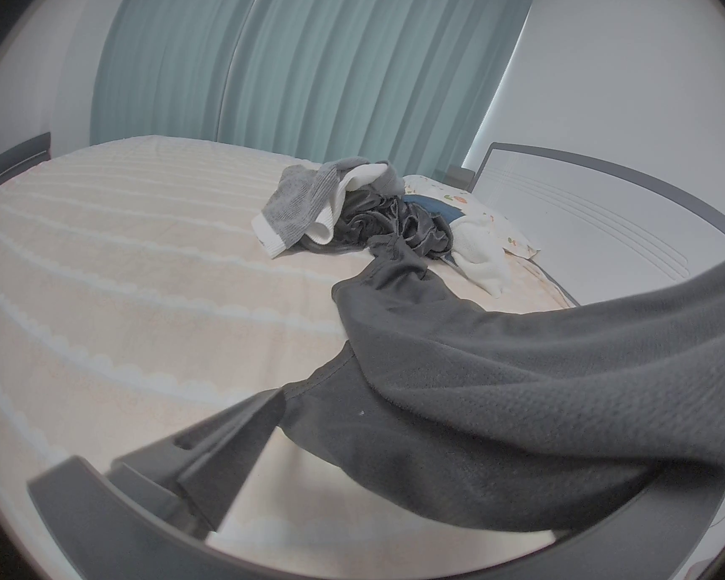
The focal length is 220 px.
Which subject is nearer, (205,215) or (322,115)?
(205,215)

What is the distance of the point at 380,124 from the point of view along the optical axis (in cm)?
119.0

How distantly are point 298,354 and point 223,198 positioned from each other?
0.355 metres

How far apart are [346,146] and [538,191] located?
45.37 inches

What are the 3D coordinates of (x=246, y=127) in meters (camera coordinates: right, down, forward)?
(-0.791, -1.074, 1.152)

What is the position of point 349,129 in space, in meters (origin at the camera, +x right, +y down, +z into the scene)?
(-0.096, -1.028, 1.206)

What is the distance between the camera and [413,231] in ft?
1.135

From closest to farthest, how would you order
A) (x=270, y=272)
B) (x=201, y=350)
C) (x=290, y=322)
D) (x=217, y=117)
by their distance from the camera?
1. (x=201, y=350)
2. (x=290, y=322)
3. (x=270, y=272)
4. (x=217, y=117)

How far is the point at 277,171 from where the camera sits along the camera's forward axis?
634mm

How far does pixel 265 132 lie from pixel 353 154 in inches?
24.01

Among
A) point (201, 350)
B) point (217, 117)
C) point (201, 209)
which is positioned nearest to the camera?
point (201, 350)

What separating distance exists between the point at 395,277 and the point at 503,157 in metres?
1.120

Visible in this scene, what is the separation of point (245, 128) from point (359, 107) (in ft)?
2.535

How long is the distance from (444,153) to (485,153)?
1.120ft

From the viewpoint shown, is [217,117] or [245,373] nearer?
[245,373]

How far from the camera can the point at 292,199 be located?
282mm

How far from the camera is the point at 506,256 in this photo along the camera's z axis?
0.642m

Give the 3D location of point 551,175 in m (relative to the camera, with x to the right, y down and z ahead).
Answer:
(0.705, -0.432, 0.582)

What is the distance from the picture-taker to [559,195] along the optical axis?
548mm

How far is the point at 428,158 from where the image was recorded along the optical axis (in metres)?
1.360

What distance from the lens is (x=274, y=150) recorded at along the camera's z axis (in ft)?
4.154

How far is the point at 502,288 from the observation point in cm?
36.8

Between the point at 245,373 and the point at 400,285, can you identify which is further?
the point at 400,285
